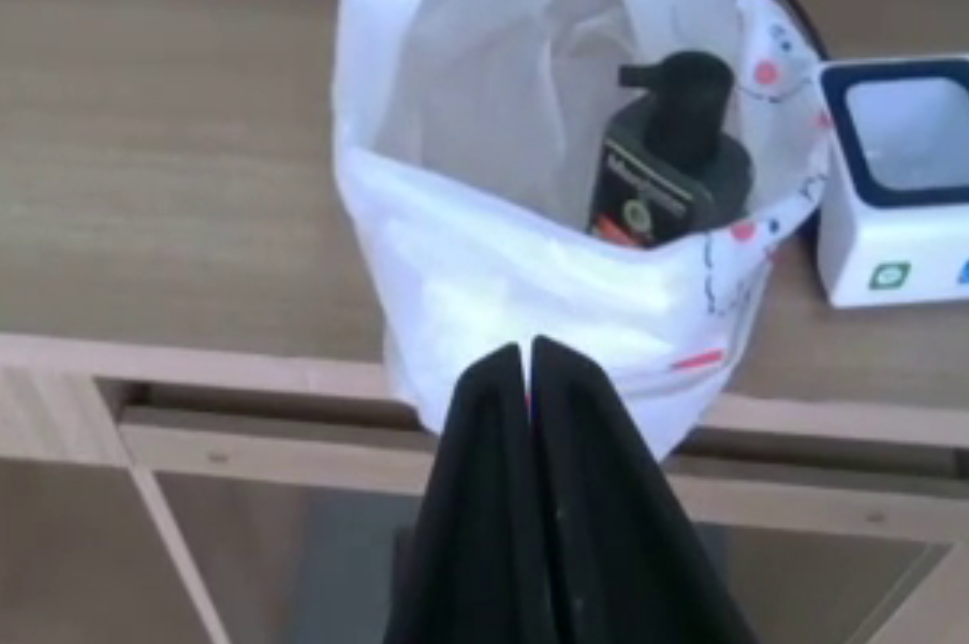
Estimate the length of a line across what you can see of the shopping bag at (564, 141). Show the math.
Actual span ≈ 22.9 cm
Opposite edges: (333, 141), (828, 141)
Span in the image = 828 - 333 = 495 px
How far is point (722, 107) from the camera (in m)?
0.435
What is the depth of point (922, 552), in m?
0.681
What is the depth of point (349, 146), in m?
0.468
